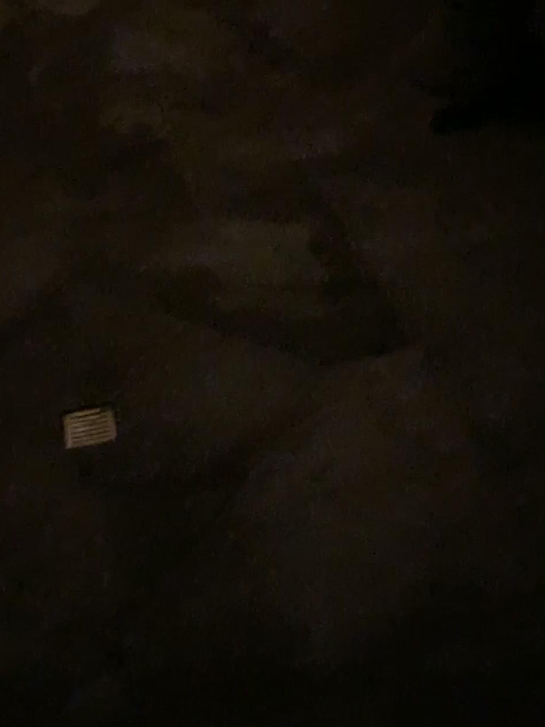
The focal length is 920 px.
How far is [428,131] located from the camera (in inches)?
144

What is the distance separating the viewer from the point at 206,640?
6.74 feet

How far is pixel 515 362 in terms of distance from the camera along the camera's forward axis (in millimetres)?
2658

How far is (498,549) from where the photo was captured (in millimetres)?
2195

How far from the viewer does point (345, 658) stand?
200cm

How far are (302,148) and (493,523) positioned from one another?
1894 mm

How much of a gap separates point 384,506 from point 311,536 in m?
0.21

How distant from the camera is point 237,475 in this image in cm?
241

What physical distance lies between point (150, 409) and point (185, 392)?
11 centimetres

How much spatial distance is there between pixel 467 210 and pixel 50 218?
1.51 m

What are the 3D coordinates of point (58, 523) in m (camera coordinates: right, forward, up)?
(-0.54, 2.33, -0.40)

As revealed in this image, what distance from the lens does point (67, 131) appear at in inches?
151

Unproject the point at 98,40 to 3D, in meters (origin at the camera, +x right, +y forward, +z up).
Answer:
(-0.87, 4.56, 1.61)

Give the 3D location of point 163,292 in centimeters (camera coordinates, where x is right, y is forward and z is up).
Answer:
(-36, 299, 23)

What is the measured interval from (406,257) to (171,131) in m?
1.28

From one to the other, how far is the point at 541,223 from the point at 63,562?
1.98 metres

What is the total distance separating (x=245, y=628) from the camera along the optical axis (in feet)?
6.81

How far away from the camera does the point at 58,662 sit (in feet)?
6.68
